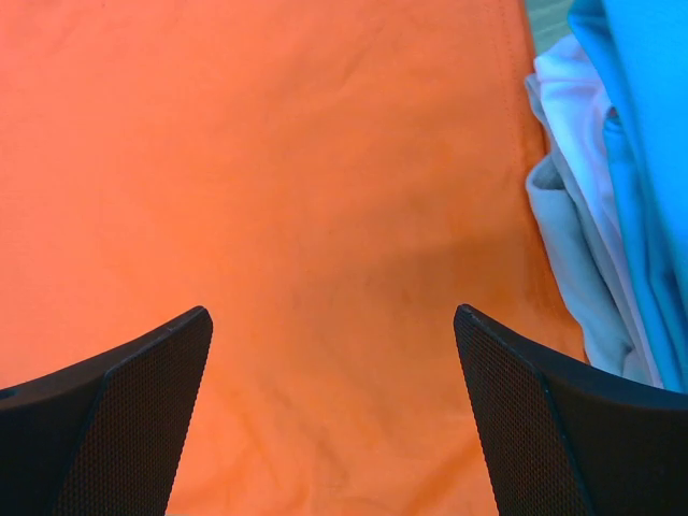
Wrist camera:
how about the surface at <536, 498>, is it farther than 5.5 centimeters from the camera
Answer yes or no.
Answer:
Yes.
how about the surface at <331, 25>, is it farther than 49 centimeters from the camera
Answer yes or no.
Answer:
No.
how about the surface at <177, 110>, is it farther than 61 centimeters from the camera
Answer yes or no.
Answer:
No.
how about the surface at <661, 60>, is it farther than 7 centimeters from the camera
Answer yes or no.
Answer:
Yes.
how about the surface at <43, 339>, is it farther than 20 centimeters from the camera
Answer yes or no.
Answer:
Yes.
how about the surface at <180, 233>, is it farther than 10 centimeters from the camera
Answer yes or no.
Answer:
Yes.
